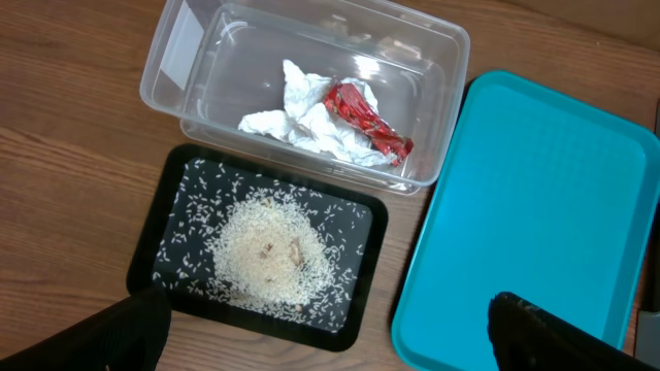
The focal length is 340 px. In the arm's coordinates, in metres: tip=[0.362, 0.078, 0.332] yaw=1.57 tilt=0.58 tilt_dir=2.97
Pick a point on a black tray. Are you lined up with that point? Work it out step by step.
Black tray: at (191, 303)
Where the gripper would land: (301, 241)
Offset right in the picture ~ -0.134 m
Offset up in the picture ~ -0.075 m
Picture right, in the arm's axes = (cos(yaw), sin(yaw)) = (cos(1.57), sin(1.57)) = (0.001, 1.000)
Picture up, in the arm's axes = (-sin(yaw), cos(yaw)) = (-1.000, 0.001)
Move = offset right * picture right + offset up * picture up = -0.134 * (0.001, 1.000) + (-0.075) * (-1.000, 0.001) = (0.075, -0.134) m
Target = tip + move = (0.362, 0.078) + (0.075, -0.134) = (0.437, -0.056) m
Length of the move = sqrt(0.075**2 + (-0.134)**2) = 0.154 m
Lined up (within 0.02 m)? 0.154 >= 0.02, so no
